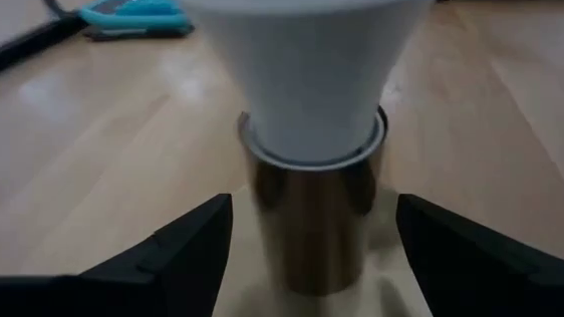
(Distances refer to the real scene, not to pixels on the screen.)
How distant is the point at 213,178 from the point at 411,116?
0.458ft

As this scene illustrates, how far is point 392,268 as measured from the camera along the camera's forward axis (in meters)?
0.140

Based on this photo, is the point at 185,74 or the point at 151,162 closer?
the point at 151,162

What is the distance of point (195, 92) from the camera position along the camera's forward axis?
276 millimetres

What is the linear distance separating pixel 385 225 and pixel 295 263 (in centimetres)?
5.9

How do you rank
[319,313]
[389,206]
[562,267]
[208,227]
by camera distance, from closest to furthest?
[562,267] → [208,227] → [319,313] → [389,206]

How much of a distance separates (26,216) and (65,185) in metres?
0.026

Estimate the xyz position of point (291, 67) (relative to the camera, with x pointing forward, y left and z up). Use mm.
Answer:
(64, -2, 18)

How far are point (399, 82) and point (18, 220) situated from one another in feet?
0.889

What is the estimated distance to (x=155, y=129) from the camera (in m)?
0.238

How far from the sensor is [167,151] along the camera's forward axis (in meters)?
0.217

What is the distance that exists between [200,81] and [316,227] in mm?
227

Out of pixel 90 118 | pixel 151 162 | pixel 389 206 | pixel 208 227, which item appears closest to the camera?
pixel 208 227

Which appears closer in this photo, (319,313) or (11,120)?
(319,313)

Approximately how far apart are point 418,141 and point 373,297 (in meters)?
0.108

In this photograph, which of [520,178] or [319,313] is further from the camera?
[520,178]

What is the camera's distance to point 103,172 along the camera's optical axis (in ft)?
0.680

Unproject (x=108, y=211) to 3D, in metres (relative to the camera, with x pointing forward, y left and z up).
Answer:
(0.181, 0.096, -0.029)

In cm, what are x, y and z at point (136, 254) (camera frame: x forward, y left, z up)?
(6.6, 2.9, -1.9)

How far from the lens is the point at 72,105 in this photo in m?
0.277

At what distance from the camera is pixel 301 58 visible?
6.2 centimetres

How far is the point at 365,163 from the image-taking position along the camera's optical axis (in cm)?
9.0

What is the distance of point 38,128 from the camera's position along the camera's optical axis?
25.4 cm
